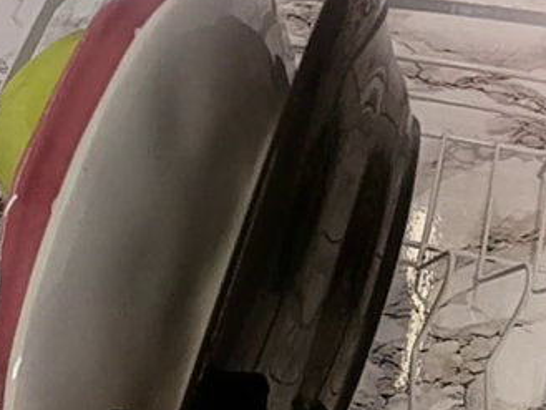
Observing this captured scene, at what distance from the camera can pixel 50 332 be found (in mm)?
97

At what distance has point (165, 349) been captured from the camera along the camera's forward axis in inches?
4.32

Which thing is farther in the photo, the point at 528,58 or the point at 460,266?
the point at 528,58

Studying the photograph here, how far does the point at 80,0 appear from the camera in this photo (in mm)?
433

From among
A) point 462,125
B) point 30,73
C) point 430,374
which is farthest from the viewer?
point 462,125

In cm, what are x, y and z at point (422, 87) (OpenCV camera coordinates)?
(9.2, -7.0, 33.6)

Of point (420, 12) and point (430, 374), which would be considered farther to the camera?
point (420, 12)

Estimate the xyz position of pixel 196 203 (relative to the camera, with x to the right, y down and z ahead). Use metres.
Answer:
(-0.015, 0.000, 0.113)

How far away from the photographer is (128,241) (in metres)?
0.10

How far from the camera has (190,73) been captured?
0.11m

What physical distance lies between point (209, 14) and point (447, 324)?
22.8 centimetres

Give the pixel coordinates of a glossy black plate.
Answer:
[339, 183]

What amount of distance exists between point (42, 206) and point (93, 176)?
0.134 ft

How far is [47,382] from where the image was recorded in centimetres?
9.8

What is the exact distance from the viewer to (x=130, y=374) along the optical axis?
106 millimetres

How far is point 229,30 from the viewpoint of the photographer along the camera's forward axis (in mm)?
117

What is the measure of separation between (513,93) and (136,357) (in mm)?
290
